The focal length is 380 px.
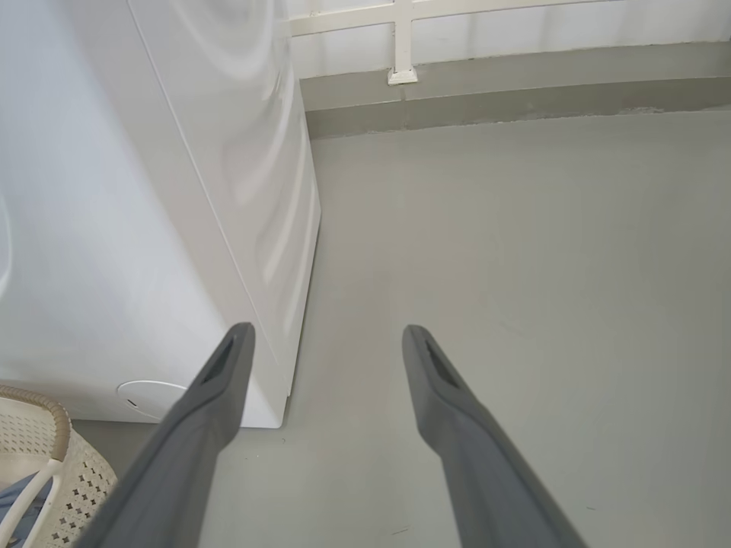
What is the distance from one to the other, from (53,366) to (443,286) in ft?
1.483

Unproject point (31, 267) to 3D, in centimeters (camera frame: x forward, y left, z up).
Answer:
(21.3, 21.4, 0.4)

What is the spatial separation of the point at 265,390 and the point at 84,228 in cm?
20.4

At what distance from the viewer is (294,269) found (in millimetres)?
454

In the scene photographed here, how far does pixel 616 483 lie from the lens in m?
0.350

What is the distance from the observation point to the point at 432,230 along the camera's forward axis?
0.616 m

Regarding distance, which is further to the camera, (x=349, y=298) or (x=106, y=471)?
(x=349, y=298)

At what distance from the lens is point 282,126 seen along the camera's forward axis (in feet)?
1.339

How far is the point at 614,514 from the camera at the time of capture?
333 mm

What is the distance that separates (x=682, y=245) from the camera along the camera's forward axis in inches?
21.60

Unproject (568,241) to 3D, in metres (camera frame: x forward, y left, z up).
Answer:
(0.572, -0.286, 0.046)

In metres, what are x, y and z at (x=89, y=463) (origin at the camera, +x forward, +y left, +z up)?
(0.305, 0.247, -0.172)

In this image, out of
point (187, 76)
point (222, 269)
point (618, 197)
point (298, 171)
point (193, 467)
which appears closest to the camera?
point (193, 467)

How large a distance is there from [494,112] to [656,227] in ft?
1.303

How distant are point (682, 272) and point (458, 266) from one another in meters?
0.271

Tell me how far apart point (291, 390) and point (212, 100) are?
31.8 centimetres

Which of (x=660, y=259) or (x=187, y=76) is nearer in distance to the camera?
(x=187, y=76)

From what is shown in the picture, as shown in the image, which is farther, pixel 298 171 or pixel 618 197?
pixel 618 197

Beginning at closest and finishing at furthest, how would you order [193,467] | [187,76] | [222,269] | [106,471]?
[193,467], [187,76], [222,269], [106,471]

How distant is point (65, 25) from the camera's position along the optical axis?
0.408 feet

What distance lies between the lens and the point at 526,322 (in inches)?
18.84

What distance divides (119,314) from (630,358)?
0.496m

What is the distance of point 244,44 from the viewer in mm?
296
